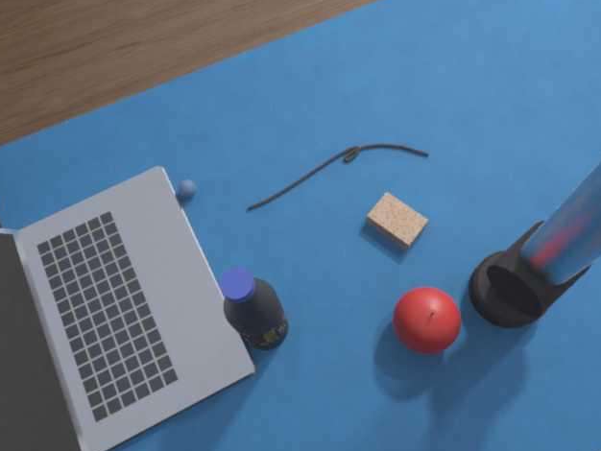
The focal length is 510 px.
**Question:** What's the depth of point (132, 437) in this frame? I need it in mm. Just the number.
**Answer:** 622

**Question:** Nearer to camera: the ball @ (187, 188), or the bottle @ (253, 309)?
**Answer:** bottle

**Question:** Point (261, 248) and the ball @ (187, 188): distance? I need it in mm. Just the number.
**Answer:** 137

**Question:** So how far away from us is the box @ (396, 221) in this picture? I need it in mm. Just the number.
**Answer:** 693

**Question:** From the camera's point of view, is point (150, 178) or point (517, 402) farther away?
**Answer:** point (150, 178)

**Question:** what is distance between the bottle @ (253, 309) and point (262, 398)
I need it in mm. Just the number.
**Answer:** 193

